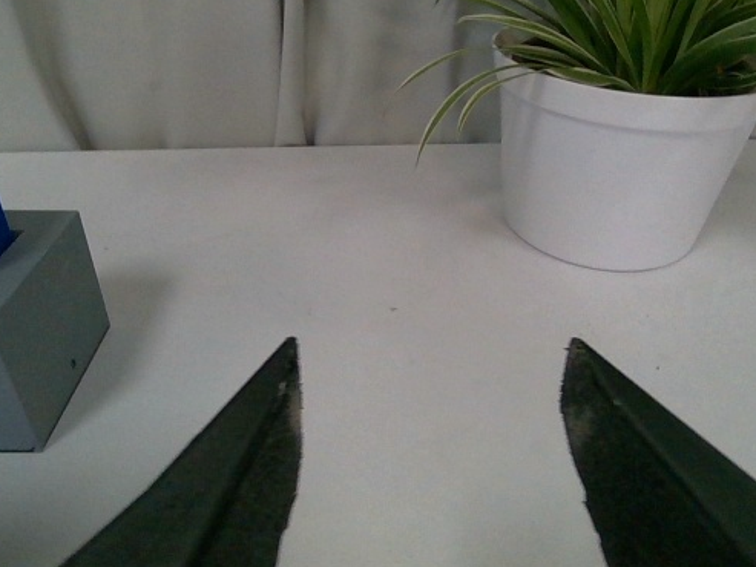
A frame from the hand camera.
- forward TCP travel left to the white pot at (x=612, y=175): 253 millimeters
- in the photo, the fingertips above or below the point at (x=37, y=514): above
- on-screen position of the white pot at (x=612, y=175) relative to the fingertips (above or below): above
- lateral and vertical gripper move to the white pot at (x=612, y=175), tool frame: 136 millimeters to the right, then 93 millimeters down
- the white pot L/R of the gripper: right
